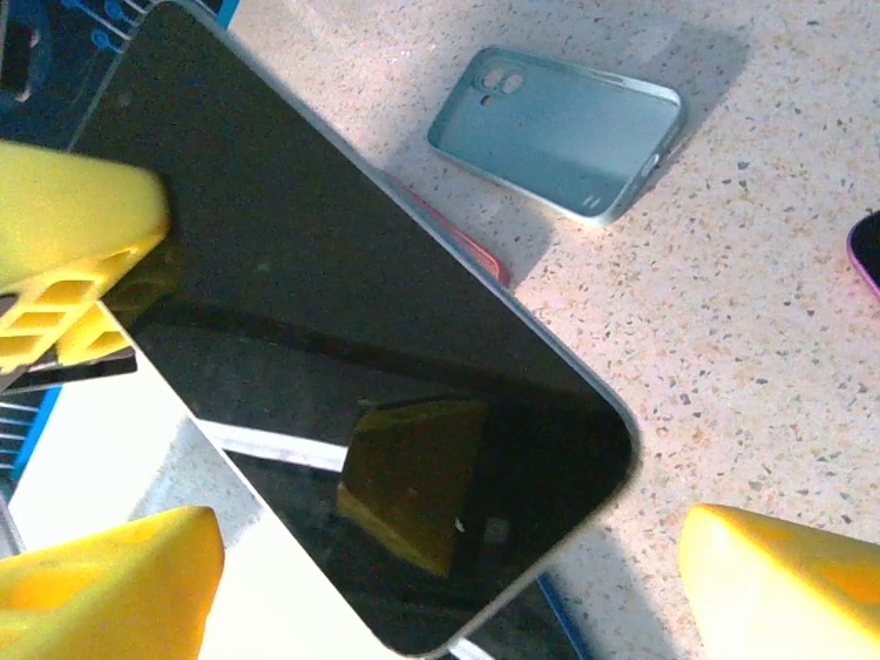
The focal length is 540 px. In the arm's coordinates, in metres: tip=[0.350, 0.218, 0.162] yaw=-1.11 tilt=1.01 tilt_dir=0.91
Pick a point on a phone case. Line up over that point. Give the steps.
Phone case: pixel (557, 129)
Spot straight below the gripper: (474, 537)
Gap right in the image: about -0.021 m, after correcting for the viewing angle (in raw pixels, the point is right of the landing spot)
Gap up in the image: about 0.215 m
Image right, in the arm's axes = (cos(yaw), sin(yaw)) = (cos(-1.11), sin(-1.11)) = (0.445, -0.896)
Image up, in the arm's axes = (-sin(yaw), cos(yaw)) = (0.896, 0.445)
Move = gap right * image right + gap up * image up = -0.021 * (0.445, -0.896) + 0.215 * (0.896, 0.445) = (0.183, 0.114) m
New position = tip + move = (0.350, 0.218) + (0.183, 0.114) = (0.533, 0.332) m
Distance to move = sqrt(0.183^2 + 0.114^2) = 0.216 m
Lined up before the move (within 0.02 m)? 0.216 >= 0.02, so no
